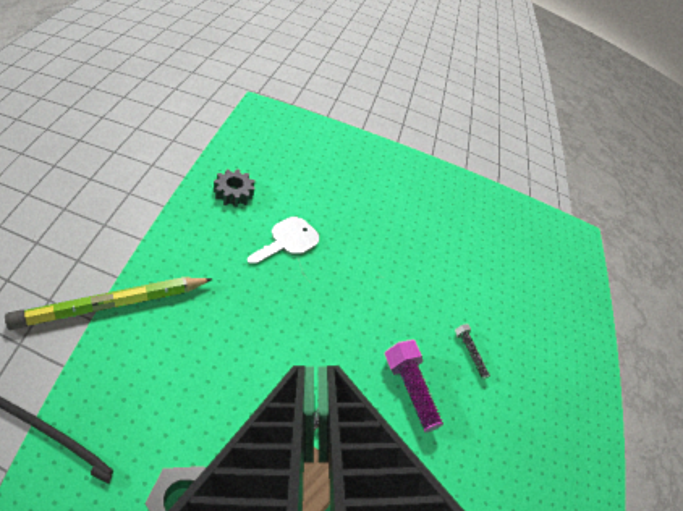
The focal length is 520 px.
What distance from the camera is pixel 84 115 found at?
36.3cm

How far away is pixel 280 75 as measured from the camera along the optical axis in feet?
1.51

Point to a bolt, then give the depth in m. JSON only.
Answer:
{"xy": [411, 379], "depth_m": 0.277}

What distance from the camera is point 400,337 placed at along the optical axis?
0.31 m

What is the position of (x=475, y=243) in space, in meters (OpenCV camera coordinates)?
(0.100, -0.009, 0.381)

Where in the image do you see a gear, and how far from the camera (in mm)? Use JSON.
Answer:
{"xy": [229, 191], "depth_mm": 335}

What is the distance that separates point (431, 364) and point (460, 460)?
0.198 ft

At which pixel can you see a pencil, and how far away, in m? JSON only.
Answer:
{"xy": [101, 301], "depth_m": 0.259}

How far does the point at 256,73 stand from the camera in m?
0.45

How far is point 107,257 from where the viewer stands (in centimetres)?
28.9

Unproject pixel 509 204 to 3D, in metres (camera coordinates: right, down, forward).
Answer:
(0.141, -0.044, 0.425)

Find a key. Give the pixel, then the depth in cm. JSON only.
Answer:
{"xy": [288, 240], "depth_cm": 33.0}

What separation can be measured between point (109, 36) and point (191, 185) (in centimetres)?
23.1

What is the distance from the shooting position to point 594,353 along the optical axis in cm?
34.4

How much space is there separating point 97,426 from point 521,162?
1.382ft

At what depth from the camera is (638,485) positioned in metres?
1.24

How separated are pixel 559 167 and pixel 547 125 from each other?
7.9 centimetres

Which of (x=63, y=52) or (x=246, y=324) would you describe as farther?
(x=63, y=52)

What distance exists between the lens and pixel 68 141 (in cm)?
34.1
